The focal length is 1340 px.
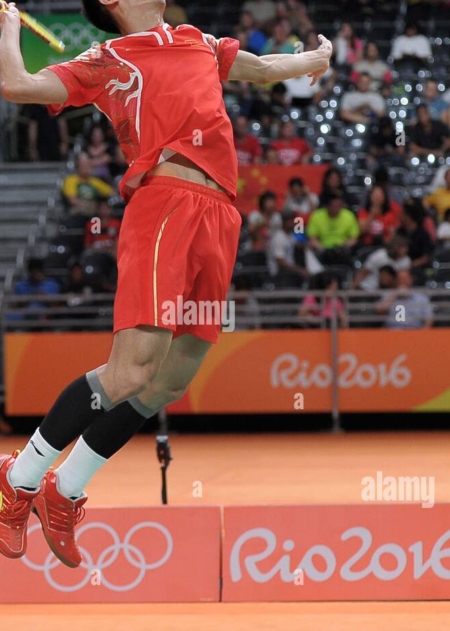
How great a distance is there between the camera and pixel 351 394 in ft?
52.0

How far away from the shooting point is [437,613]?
813 centimetres

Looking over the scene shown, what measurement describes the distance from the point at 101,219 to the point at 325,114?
12.2 ft

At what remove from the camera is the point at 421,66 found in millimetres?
18735

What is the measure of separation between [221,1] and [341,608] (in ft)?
45.9

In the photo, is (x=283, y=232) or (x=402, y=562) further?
(x=283, y=232)

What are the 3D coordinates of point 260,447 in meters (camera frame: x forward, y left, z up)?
(14.90, -0.40, -1.47)

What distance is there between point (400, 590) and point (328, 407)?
7464mm

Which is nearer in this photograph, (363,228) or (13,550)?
(13,550)

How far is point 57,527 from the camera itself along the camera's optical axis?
502 centimetres

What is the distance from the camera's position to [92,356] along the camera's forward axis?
52.0 feet

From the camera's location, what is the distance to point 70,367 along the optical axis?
624 inches

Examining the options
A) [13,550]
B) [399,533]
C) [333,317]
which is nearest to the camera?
[13,550]

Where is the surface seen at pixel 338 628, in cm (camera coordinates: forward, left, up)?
(778, -66, -183)

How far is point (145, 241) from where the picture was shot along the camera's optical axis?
4811 millimetres

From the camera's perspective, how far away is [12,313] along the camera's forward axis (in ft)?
53.4

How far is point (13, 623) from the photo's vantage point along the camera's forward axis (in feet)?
26.2

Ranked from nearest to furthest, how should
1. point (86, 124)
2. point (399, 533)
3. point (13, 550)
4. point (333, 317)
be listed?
1. point (13, 550)
2. point (399, 533)
3. point (333, 317)
4. point (86, 124)

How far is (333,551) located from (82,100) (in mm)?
4373

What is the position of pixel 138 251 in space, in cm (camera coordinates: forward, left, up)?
(481, 31, 23)

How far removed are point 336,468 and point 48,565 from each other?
497cm

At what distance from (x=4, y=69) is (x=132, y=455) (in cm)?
1002

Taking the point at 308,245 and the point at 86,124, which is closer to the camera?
the point at 308,245
